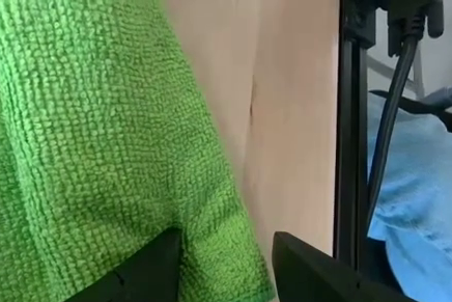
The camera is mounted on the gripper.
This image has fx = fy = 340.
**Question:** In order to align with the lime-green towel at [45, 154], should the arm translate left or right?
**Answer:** Left, as far as I can tell.

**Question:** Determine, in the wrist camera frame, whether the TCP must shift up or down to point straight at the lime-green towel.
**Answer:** The answer is up.

